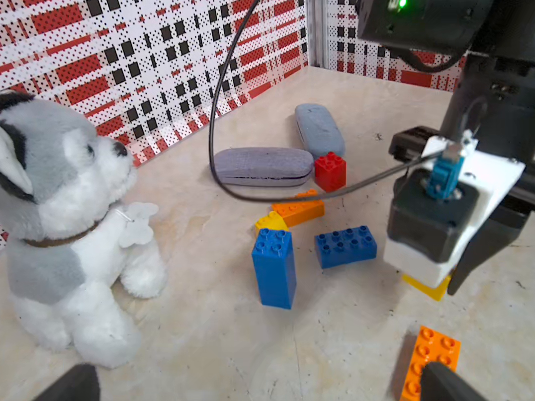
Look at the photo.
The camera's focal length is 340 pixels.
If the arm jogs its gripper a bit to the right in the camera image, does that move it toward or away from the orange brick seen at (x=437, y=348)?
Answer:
toward
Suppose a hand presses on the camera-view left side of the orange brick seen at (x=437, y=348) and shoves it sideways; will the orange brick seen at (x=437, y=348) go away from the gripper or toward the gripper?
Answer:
away from the gripper
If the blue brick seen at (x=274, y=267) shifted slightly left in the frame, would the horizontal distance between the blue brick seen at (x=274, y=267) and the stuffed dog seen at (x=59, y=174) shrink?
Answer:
yes
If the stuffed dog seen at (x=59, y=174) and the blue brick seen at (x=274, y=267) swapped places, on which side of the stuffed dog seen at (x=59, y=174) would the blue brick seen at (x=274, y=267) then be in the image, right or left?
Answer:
left
